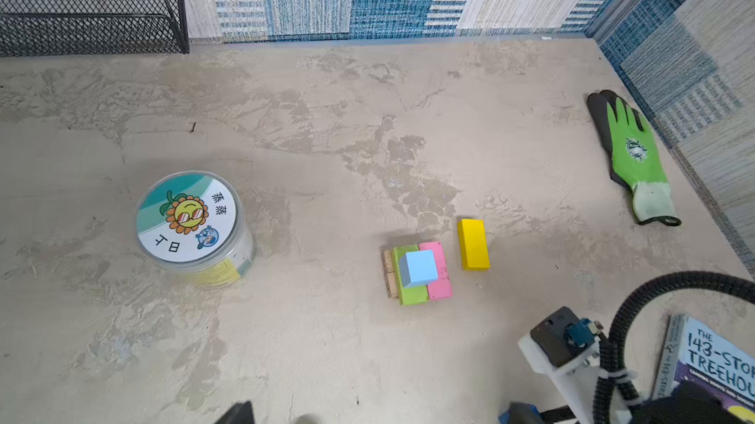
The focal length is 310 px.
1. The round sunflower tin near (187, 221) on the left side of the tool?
yes
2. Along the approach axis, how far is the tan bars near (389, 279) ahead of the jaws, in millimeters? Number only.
221
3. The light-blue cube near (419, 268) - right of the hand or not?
yes
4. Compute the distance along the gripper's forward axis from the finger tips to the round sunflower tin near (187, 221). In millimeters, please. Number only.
169
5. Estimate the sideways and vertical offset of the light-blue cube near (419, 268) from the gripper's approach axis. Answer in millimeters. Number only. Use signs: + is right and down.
43, 96
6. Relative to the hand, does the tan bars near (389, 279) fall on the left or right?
right
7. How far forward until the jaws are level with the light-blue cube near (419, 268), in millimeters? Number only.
196
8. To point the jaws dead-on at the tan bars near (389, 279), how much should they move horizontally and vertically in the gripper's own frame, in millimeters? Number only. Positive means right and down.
13, 128
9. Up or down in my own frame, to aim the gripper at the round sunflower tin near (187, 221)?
down
